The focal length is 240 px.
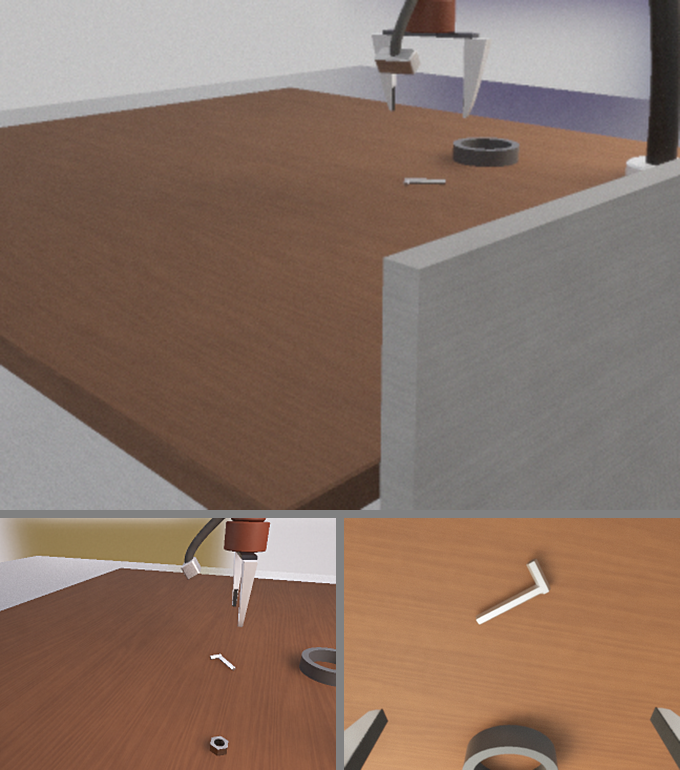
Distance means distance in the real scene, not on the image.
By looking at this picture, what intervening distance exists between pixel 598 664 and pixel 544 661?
0.144 feet

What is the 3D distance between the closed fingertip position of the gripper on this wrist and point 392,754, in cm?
23.8

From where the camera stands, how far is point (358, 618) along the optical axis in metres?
0.175

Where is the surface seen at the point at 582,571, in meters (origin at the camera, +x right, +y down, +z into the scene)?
(0.046, -0.047, 0.153)

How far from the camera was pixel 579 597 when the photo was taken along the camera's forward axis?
163 millimetres

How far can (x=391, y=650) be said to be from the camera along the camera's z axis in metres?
0.189

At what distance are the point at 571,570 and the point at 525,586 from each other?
31 millimetres

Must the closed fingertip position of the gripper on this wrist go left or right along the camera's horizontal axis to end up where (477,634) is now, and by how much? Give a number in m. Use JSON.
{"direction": "left", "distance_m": 0.028}

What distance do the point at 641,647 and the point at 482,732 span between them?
16.5cm

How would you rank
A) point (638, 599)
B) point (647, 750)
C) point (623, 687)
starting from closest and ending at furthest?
point (638, 599)
point (623, 687)
point (647, 750)

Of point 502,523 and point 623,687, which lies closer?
point 502,523

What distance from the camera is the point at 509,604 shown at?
0.524ft

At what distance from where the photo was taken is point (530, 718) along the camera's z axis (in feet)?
0.747

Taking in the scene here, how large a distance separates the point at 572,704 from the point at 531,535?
14.8cm

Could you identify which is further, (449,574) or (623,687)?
(623,687)

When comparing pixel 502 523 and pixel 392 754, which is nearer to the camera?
pixel 502 523

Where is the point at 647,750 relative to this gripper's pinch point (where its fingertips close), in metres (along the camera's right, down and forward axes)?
(0.142, 0.086, 0.158)

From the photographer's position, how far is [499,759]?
0.265 m

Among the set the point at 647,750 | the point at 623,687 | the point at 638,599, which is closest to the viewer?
the point at 638,599

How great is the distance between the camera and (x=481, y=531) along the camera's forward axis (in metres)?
0.142

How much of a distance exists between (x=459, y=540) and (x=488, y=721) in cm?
16.3

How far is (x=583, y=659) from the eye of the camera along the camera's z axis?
19.0 cm

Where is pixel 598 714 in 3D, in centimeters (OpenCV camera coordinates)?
(8.1, 6.7, 22.3)

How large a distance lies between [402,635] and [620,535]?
0.165 m

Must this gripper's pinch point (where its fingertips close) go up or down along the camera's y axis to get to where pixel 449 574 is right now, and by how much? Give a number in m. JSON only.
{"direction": "up", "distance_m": 0.073}

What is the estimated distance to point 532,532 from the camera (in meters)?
0.142

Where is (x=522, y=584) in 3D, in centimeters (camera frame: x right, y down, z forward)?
(0.7, -4.0, 15.9)
